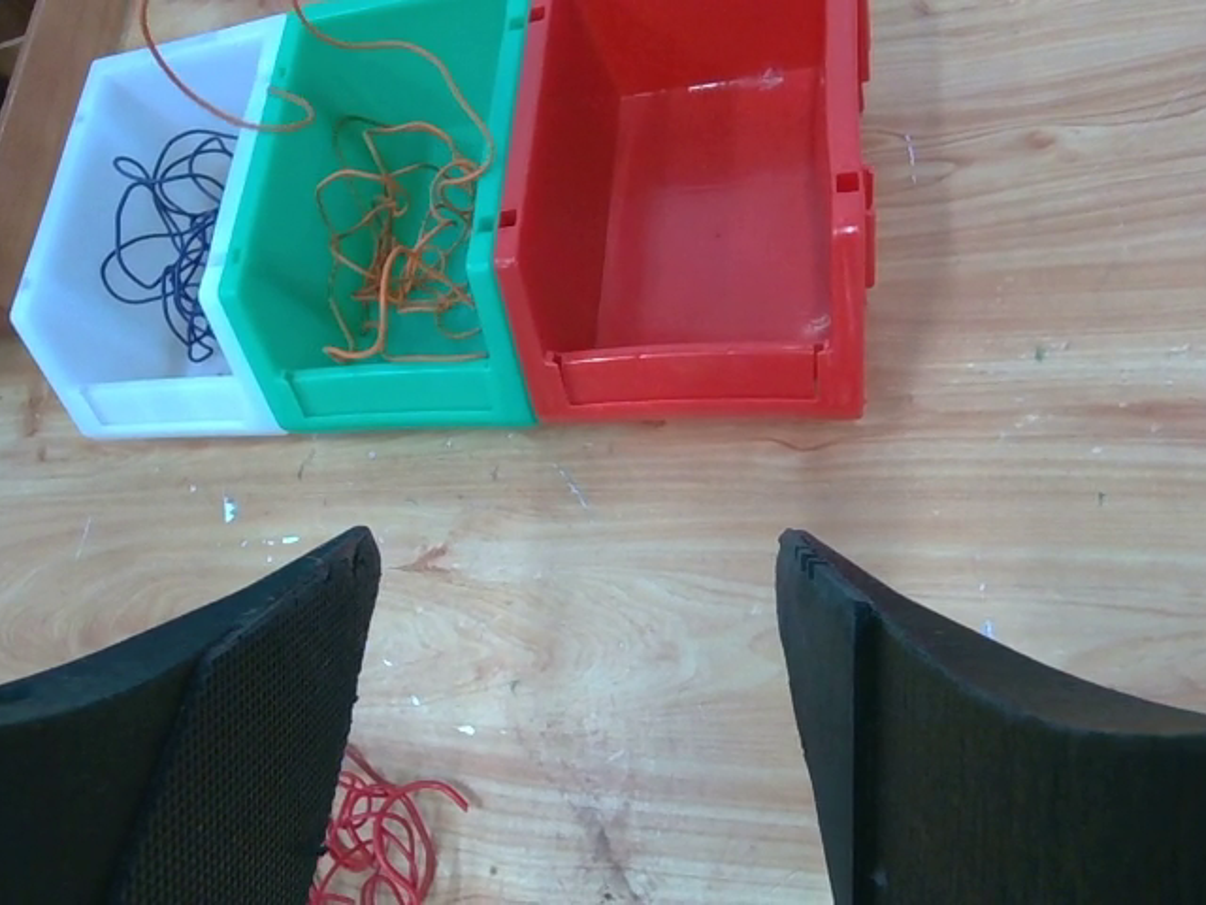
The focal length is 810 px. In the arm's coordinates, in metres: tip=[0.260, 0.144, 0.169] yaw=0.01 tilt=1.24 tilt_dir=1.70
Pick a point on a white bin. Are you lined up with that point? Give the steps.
White bin: at (127, 381)
Spot straight below the gripper: (742, 648)
Error right in the picture ~ -0.268 m
Error up in the picture ~ 0.124 m
Picture right, in the arm's axes = (cos(yaw), sin(yaw)) = (cos(0.01), sin(0.01)) = (1.000, 0.010)
Picture up, in the arm's axes = (-sin(yaw), cos(yaw)) = (-0.010, 1.000)
Move = error right * picture right + error up * picture up = -0.268 * (1.000, 0.010) + 0.124 * (-0.010, 1.000) = (-0.269, 0.121) m
Goal = tip + move = (0.260, 0.144) + (-0.269, 0.121) = (-0.009, 0.265) m
Distance to move = sqrt((-0.269)**2 + 0.121**2) = 0.295 m
Lined up (within 0.02 m)? 0.295 >= 0.02, so no
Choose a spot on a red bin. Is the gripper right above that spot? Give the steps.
Red bin: at (686, 197)
Spot straight below the gripper: (742, 648)
Error right in the picture ~ -0.011 m
Error up in the picture ~ 0.190 m
Picture right, in the arm's axes = (cos(yaw), sin(yaw)) = (cos(0.01), sin(0.01)) = (1.000, 0.010)
Picture up, in the arm's axes = (-sin(yaw), cos(yaw)) = (-0.010, 1.000)
Move = error right * picture right + error up * picture up = -0.011 * (1.000, 0.010) + 0.190 * (-0.010, 1.000) = (-0.013, 0.190) m
Goal = tip + move = (0.260, 0.144) + (-0.013, 0.190) = (0.247, 0.334) m
Distance to move = sqrt((-0.013)**2 + 0.190**2) = 0.190 m
Lined up (within 0.02 m)? 0.190 >= 0.02, so no
